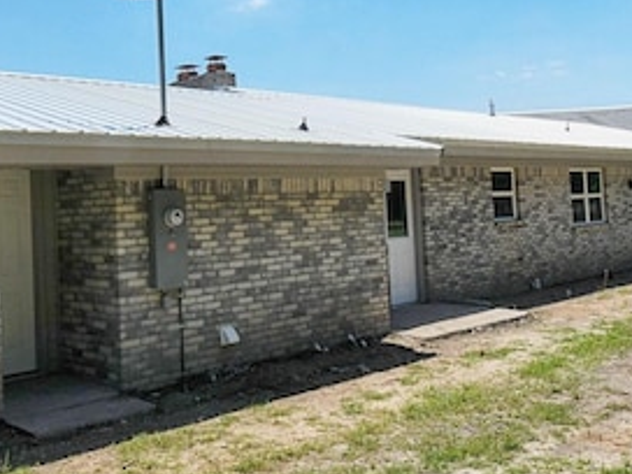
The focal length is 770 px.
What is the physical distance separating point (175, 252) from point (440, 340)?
3681 millimetres

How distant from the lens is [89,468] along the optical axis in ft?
17.0

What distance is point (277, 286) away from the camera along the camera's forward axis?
27.3ft

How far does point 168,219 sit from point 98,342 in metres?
1.35

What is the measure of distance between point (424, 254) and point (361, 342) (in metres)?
3.23

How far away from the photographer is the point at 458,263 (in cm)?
1255

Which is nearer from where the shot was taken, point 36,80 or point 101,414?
point 101,414

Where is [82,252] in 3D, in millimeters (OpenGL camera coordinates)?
(-2257, -146, -7265)

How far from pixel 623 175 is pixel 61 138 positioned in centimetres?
1355

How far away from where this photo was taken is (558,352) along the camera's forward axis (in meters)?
8.55

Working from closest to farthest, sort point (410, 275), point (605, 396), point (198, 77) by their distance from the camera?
point (605, 396) < point (410, 275) < point (198, 77)

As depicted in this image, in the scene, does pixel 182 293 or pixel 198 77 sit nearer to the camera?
pixel 182 293

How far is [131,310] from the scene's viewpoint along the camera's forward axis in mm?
7008

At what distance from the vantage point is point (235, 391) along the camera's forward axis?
23.5ft

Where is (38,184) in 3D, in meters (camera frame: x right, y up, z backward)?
(-2.82, 0.53, -7.56)

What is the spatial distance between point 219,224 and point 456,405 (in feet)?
9.25

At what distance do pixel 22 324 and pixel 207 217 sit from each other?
6.97ft

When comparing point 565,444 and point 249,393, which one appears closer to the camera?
point 565,444

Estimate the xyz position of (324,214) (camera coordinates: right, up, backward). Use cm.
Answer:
(7, 26, -882)

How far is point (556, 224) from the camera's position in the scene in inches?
572

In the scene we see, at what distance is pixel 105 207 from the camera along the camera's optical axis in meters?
6.94

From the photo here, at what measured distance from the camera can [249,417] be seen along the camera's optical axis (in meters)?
6.38

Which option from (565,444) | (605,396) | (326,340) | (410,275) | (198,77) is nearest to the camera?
(565,444)
